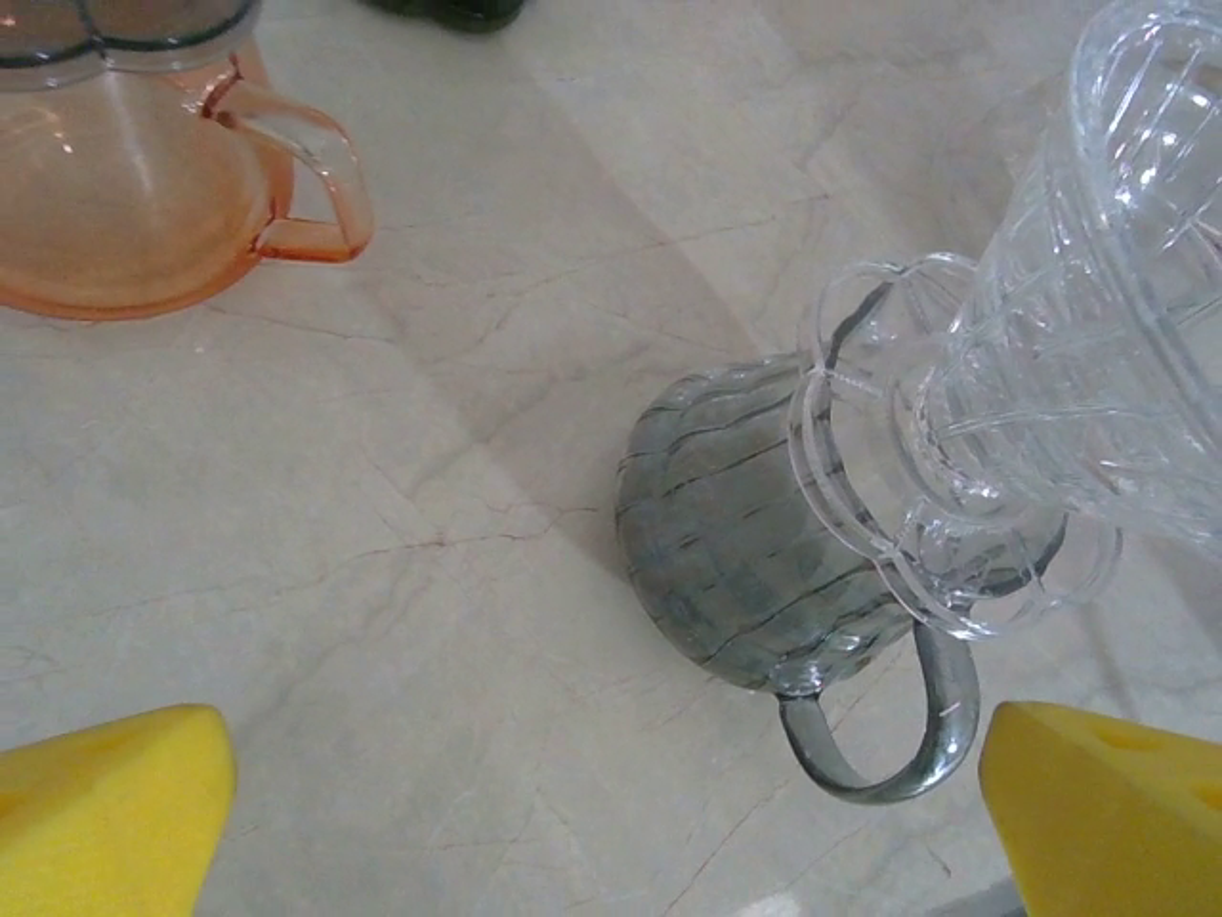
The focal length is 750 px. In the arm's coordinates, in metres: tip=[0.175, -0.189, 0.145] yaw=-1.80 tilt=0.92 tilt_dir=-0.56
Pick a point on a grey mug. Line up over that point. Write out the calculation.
Grey mug: at (764, 554)
Where the gripper would land: (419, 761)
Offset right in the image ≈ 0.071 m
Offset up in the image ≈ 0.047 m
Image right, in the arm's axes = (cos(yaw), sin(yaw)) = (cos(-1.80), sin(-1.80)) = (-0.227, -0.974)
Image up, in the arm's axes = (-sin(yaw), cos(yaw)) = (0.974, -0.227)
Move = offset right × image right + offset up × image up = 0.071 × (-0.227, -0.974) + 0.047 × (0.974, -0.227) = (0.030, -0.080) m
Goal = tip + move = (0.175, -0.189) + (0.030, -0.080) = (0.205, -0.269) m
Distance to move = √(0.030² + (-0.080)²) = 0.085 m
Lined up to begin with (within 0.02 m)? 0.085 ≥ 0.02, so no
